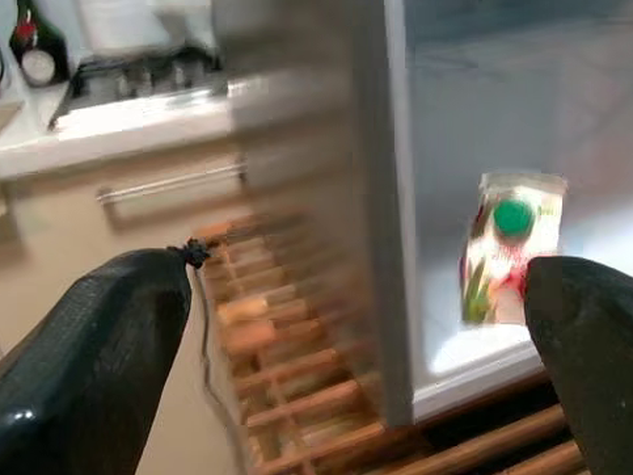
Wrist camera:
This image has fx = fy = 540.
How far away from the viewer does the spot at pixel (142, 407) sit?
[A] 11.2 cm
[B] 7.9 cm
B

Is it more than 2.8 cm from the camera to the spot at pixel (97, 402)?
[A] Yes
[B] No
A

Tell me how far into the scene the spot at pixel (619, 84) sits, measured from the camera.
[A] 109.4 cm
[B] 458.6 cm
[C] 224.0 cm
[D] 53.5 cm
D

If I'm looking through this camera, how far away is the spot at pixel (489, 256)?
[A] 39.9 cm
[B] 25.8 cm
A

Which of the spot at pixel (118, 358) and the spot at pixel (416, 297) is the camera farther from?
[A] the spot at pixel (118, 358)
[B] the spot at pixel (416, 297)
B

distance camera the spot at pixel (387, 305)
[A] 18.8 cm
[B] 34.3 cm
B

